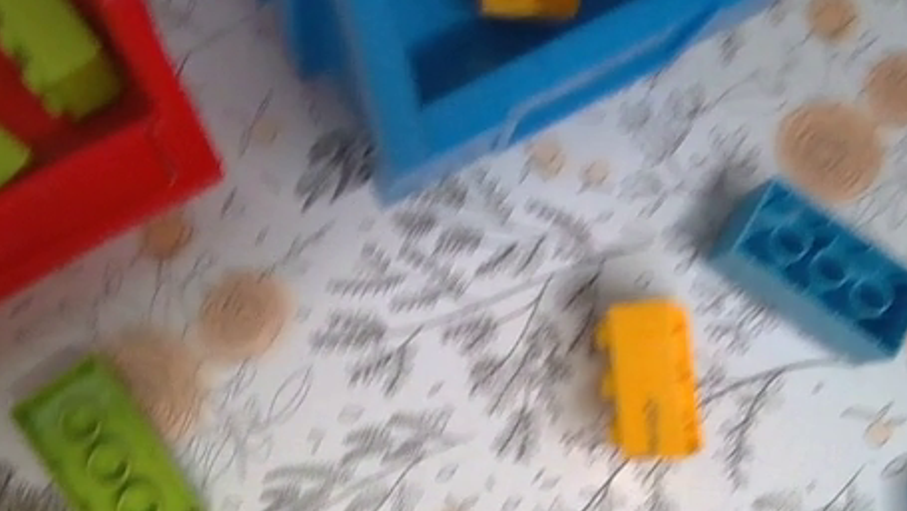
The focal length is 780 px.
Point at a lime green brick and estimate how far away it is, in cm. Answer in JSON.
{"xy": [110, 456], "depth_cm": 24.0}
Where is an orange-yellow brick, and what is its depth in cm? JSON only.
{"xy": [652, 382], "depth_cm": 23.3}
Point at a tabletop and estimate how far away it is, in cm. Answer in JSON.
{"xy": [395, 318], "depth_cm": 26.3}
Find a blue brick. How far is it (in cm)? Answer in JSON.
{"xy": [818, 268], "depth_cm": 26.0}
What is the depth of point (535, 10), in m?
0.260
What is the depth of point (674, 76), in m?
0.286
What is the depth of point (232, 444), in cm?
25.2
